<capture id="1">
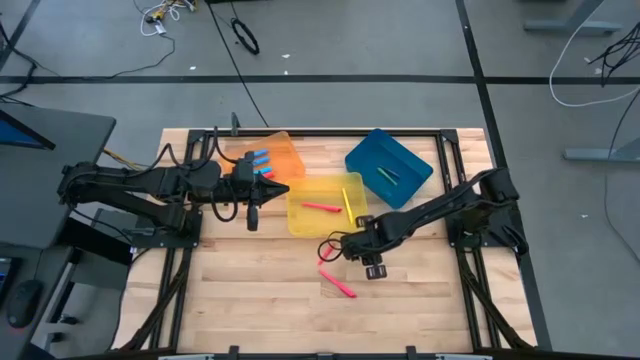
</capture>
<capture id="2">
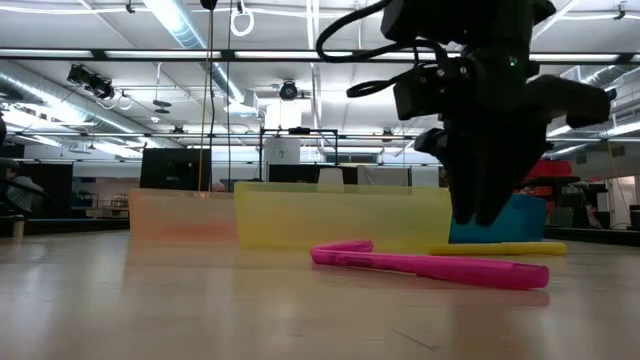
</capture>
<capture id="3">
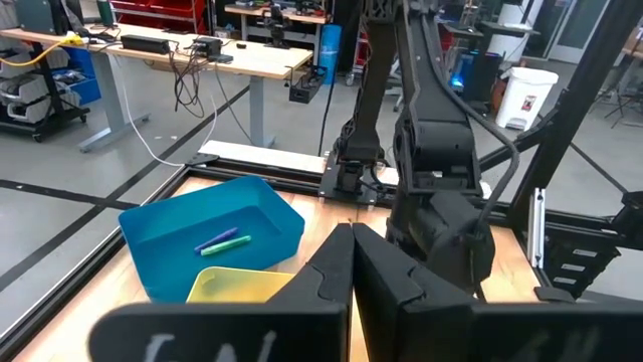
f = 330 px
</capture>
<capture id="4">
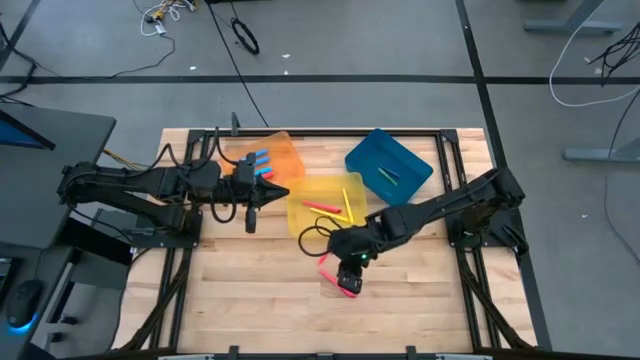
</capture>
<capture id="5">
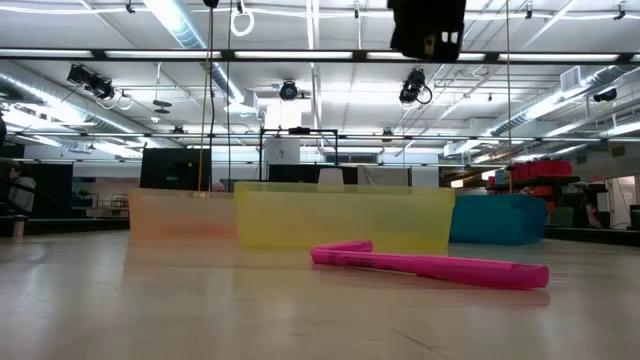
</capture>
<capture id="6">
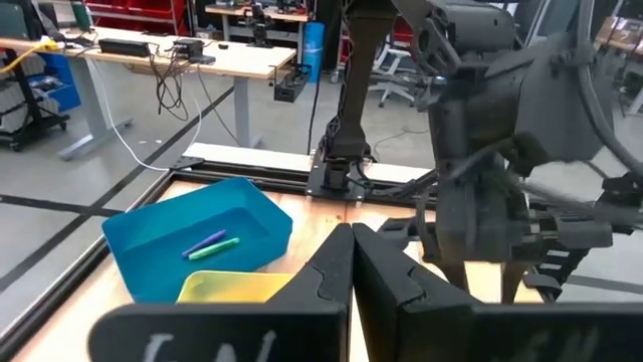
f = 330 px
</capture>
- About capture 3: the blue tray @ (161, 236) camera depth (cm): 58.0
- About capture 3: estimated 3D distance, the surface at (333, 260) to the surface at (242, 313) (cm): 4.5
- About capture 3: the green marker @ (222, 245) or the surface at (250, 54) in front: green marker @ (222, 245)
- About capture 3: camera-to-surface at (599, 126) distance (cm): 399.5
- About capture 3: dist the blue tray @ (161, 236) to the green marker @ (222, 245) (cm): 11.9
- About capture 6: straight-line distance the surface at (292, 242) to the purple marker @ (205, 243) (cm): 15.2
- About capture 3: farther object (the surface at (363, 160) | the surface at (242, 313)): surface at (363, 160)
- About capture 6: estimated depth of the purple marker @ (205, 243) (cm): 56.7
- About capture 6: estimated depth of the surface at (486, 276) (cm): 56.6
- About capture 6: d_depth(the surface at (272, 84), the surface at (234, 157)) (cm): 122.3
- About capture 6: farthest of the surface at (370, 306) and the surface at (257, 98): surface at (257, 98)
